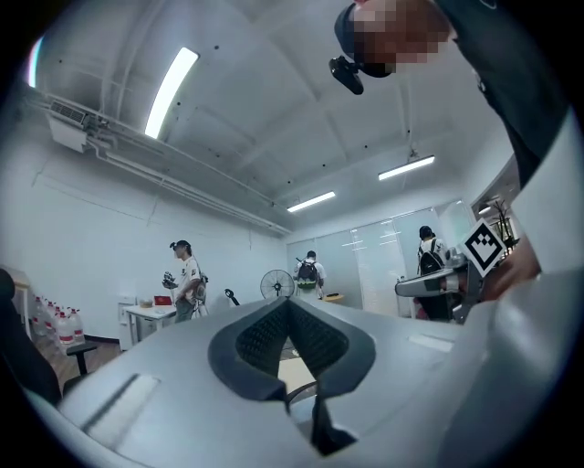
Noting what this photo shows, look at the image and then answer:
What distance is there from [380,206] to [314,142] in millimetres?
2401

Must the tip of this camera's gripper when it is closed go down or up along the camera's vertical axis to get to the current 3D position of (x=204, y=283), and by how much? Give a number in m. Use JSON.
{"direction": "down", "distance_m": 0.656}

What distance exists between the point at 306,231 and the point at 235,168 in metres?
2.80

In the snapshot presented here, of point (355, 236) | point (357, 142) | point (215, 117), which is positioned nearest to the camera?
point (215, 117)

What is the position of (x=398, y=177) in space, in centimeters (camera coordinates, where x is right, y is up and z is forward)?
(306.4, 149.6, 306.4)

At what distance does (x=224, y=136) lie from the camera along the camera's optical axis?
2.26 metres

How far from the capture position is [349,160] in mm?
2911

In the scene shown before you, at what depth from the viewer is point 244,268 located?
3.38 m

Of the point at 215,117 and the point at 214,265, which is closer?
the point at 215,117

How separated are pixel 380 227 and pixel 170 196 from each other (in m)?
4.97

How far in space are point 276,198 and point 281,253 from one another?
186.7 cm

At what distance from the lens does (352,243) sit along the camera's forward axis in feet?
11.57

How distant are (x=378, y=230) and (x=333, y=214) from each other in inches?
54.46

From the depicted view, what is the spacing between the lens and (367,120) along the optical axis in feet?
6.72

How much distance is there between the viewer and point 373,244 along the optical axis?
3197 mm

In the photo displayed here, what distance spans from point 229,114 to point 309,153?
1843 mm

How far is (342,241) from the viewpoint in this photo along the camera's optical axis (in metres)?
3.70

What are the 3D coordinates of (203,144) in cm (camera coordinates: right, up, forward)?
(-175.6, 179.5, 229.3)

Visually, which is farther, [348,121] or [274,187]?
[274,187]

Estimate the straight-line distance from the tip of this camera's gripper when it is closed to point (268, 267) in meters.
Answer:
4.14

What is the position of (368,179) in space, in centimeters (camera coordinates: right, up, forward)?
(232.1, 150.5, 350.2)

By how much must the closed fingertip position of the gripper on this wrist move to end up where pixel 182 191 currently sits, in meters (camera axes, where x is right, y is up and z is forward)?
(-1.942, 0.793, 2.006)

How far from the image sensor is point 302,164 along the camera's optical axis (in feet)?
10.40

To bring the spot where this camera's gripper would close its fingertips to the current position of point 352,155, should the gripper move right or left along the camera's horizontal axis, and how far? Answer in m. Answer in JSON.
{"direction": "right", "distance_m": 1.551}

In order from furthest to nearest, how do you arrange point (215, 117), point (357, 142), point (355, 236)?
point (355, 236) → point (357, 142) → point (215, 117)

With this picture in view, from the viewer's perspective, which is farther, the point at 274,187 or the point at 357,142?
the point at 274,187

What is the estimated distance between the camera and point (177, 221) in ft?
7.64
